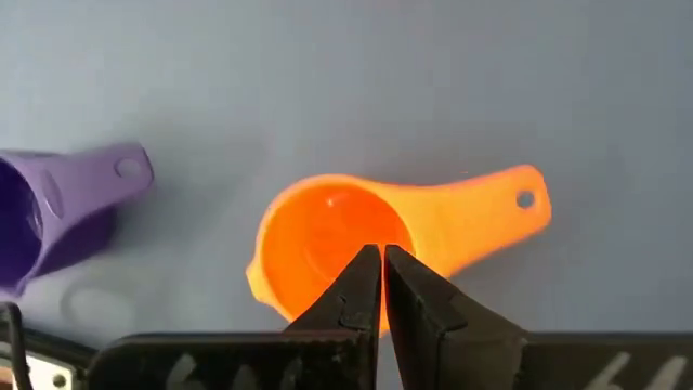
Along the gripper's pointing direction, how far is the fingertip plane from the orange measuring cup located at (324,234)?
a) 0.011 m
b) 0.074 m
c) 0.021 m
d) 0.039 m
b
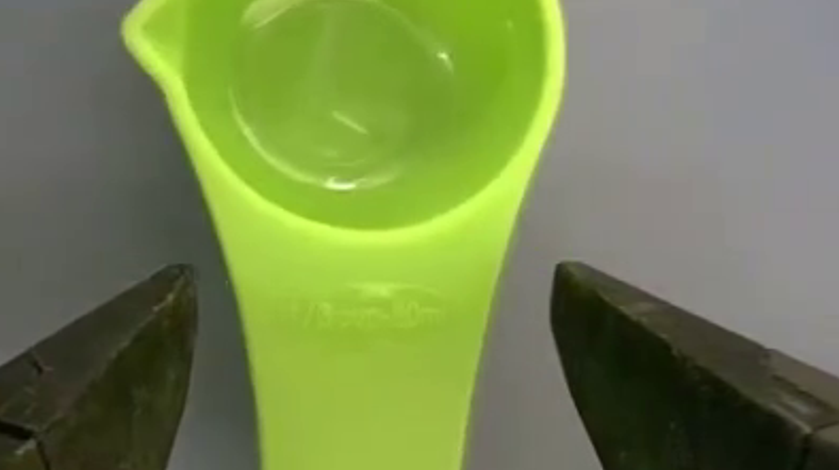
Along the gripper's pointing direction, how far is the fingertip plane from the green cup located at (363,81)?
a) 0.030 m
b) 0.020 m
a
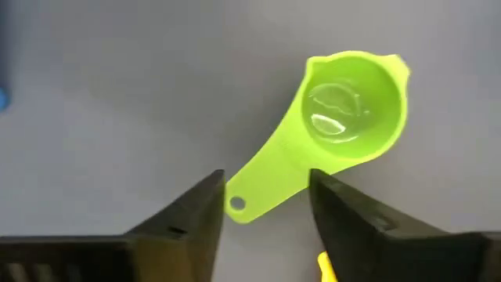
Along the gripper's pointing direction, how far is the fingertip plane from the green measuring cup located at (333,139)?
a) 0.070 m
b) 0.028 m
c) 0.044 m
a
